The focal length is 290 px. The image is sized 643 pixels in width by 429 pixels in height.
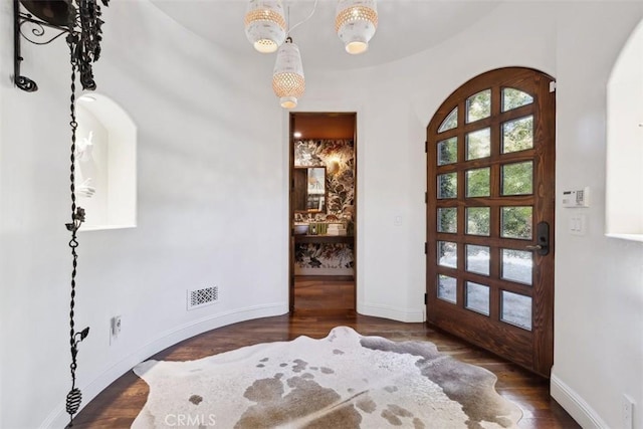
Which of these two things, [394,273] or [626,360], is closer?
[626,360]

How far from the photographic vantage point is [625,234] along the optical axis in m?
1.46

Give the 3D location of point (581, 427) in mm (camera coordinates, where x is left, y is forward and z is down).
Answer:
(-1420, 1597, 1165)

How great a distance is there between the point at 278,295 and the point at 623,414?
9.10ft

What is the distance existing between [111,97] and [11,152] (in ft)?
2.97

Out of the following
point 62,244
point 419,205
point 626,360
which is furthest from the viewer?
point 419,205

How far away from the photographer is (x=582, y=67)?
1.66 m

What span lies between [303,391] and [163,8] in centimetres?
309

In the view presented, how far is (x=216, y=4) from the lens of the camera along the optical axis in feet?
7.63

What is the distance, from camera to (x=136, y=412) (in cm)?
168

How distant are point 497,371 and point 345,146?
404cm

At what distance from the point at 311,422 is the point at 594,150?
212 centimetres

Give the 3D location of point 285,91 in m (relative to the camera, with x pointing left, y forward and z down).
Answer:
(0.22, 1.83, -0.77)

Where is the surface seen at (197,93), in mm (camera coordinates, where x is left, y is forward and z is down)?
(1170, 2752, -1136)

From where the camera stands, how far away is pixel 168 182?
8.21 feet

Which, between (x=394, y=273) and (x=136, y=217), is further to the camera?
(x=394, y=273)

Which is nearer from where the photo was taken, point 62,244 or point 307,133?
point 62,244

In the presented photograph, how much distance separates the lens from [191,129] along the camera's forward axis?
270 cm

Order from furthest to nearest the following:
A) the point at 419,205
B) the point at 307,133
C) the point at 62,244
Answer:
1. the point at 307,133
2. the point at 419,205
3. the point at 62,244

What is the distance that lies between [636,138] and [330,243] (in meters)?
4.00

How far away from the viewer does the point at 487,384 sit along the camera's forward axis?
1.96 meters

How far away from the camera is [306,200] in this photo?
530 centimetres

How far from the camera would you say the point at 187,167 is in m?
2.66
